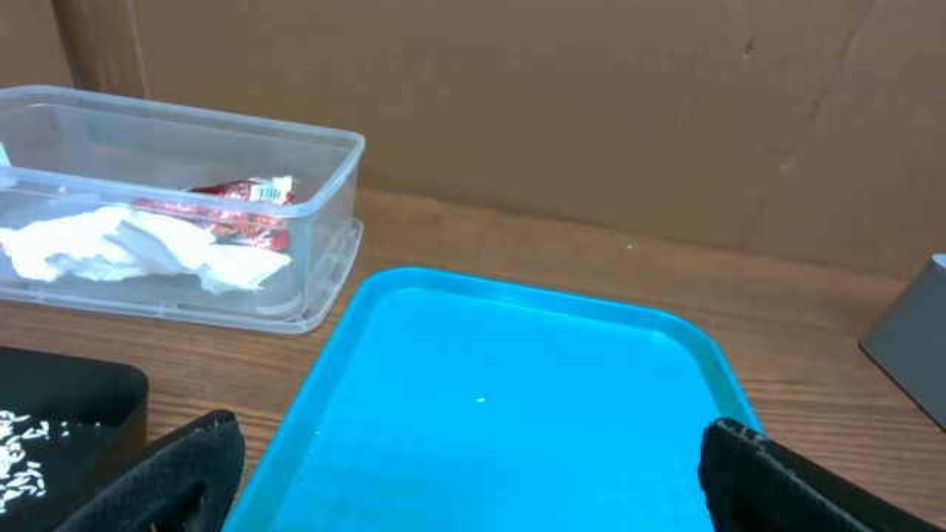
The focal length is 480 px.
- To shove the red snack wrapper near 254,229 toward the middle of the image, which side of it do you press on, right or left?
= left
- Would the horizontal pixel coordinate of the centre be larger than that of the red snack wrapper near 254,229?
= yes
